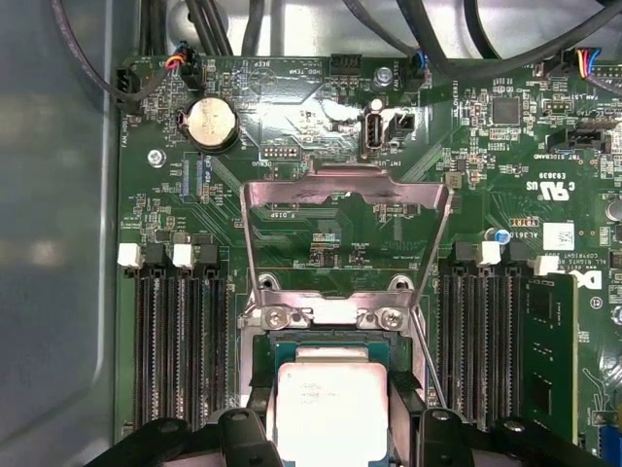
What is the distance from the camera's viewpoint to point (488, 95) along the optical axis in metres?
0.163

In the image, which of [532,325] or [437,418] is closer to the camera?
[437,418]

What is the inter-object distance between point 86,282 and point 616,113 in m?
0.228

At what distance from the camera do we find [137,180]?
0.532 ft

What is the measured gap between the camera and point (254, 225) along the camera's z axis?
161mm

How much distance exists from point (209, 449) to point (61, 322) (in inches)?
2.89

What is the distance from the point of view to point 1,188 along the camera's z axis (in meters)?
0.105

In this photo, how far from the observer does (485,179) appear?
16.2 cm

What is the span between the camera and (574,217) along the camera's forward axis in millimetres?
162

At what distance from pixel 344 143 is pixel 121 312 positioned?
117mm

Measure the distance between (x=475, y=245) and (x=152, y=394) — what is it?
0.144 metres

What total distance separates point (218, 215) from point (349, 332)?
0.239 ft

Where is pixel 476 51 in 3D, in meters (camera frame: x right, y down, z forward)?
(0.077, -0.087, 0.176)

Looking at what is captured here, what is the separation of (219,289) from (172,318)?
0.023 m

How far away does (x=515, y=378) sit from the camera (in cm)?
15.7

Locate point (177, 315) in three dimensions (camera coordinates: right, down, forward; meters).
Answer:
(-0.055, 0.032, 0.158)

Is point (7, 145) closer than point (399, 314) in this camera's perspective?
Yes

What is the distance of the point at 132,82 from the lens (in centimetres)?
15.6

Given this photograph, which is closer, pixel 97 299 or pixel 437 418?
pixel 437 418

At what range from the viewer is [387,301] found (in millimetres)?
159

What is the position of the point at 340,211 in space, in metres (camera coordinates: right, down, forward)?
(0.012, -0.011, 0.162)
